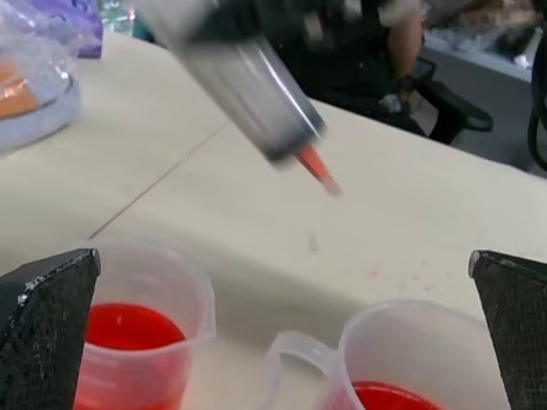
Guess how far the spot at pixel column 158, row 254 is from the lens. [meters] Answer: 0.253 meters
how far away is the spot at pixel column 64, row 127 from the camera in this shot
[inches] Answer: 19.8 inches
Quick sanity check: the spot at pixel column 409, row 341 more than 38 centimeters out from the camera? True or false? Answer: False
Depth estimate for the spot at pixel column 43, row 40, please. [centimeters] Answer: 48.2 centimeters
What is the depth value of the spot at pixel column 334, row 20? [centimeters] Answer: 23.6 centimeters
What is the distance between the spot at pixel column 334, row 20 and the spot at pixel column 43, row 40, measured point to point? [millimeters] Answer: 345 millimeters
